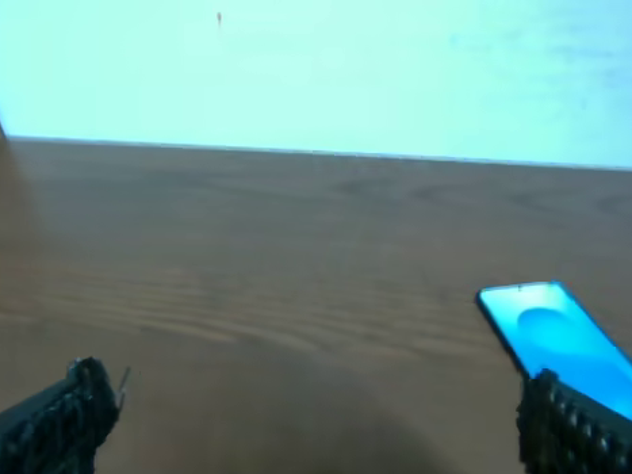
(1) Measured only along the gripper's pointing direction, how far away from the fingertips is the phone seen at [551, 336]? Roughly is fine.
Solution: 18 cm.
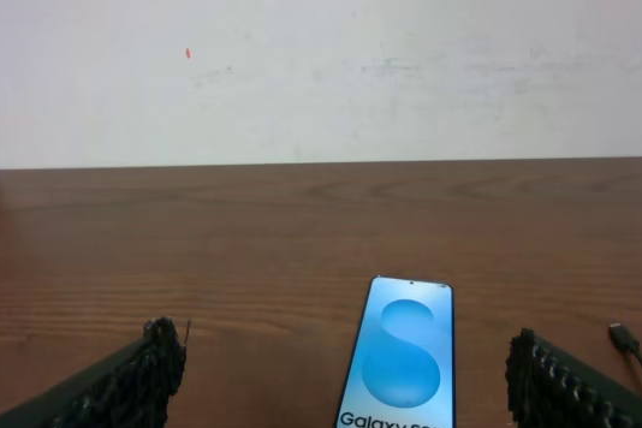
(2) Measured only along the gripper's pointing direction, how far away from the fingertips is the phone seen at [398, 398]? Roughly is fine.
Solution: 11 cm.
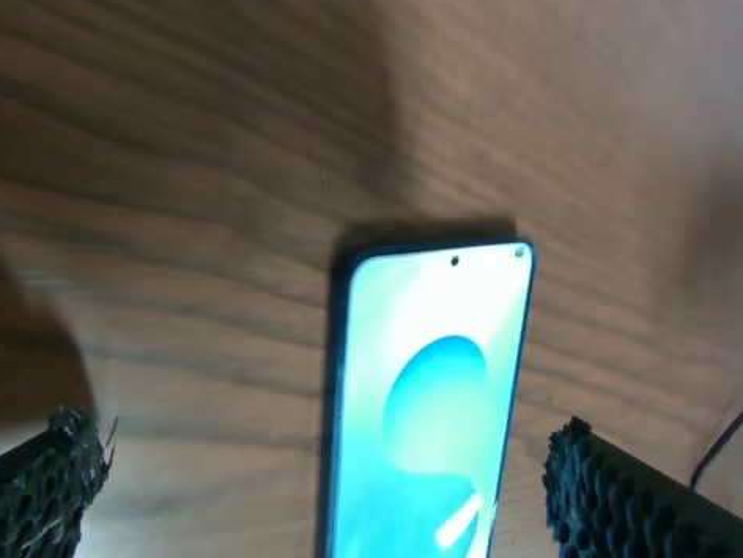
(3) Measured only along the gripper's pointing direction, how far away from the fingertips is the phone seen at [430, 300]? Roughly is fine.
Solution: 5 cm.
